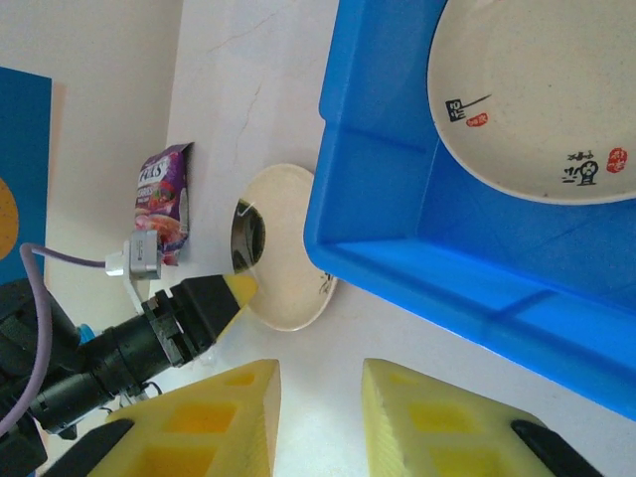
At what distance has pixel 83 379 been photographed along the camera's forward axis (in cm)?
31.0

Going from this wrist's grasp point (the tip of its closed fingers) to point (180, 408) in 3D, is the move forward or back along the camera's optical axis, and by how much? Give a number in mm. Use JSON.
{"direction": "back", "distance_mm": 25}

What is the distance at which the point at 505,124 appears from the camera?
20.1cm

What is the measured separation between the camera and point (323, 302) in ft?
1.044

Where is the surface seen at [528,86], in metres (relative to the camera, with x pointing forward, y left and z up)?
(0.195, -0.107, 0.076)

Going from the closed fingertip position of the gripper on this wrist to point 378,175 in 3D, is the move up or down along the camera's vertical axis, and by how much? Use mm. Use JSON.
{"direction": "up", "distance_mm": 70}

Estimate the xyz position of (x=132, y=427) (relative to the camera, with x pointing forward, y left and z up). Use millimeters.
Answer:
(61, 29, -30)

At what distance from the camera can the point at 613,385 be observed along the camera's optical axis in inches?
4.71

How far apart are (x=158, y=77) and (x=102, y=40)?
3.24 inches

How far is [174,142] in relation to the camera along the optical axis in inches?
21.11

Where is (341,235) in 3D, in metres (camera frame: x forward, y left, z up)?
(0.221, -0.014, 0.002)

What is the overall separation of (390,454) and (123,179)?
614 millimetres

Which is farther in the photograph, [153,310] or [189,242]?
[189,242]

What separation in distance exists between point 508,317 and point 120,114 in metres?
0.582

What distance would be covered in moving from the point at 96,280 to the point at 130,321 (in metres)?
0.312

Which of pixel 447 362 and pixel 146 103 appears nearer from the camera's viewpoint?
pixel 447 362

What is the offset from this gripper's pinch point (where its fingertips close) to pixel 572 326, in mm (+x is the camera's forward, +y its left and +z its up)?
(60, -101, -1)

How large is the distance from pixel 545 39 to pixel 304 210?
0.217 metres

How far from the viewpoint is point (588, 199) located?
0.530 ft

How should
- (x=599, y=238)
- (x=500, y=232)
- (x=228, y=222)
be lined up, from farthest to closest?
(x=228, y=222)
(x=500, y=232)
(x=599, y=238)

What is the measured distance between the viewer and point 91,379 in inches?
12.30

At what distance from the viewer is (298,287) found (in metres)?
0.356

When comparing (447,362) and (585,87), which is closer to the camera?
(585,87)

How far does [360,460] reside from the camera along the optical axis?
313mm

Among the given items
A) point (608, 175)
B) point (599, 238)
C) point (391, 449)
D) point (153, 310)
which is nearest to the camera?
point (391, 449)

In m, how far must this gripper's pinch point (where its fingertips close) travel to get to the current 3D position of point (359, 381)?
0.236

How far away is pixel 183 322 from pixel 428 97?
0.259 metres
